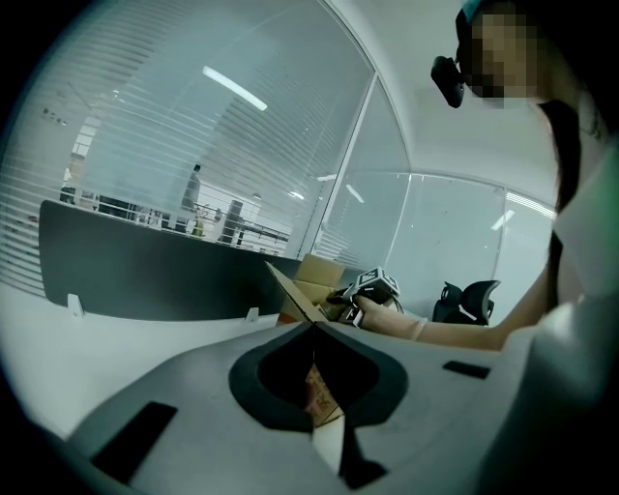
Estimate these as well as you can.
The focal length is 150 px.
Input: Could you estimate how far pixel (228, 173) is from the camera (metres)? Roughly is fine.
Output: 0.36 m.
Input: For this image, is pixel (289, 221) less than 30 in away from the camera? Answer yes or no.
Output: Yes.
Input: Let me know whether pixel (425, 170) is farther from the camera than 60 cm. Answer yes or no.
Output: Yes.
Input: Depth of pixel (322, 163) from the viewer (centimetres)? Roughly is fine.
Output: 57 cm.
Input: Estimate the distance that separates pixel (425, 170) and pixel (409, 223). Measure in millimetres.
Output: 705 mm.
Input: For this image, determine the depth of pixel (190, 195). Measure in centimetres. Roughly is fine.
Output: 31 cm.
